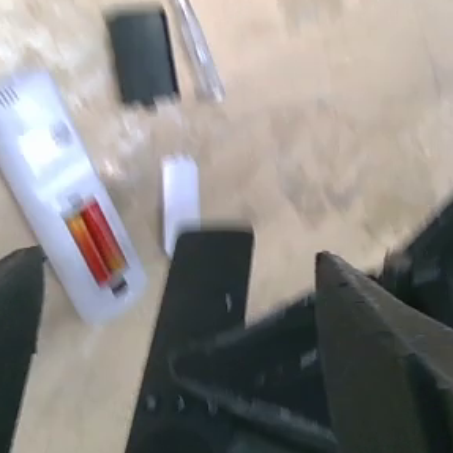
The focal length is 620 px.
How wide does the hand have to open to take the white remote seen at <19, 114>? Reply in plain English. Looks like 4.2 cm.
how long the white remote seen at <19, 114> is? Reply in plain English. Roughly 14.1 cm.
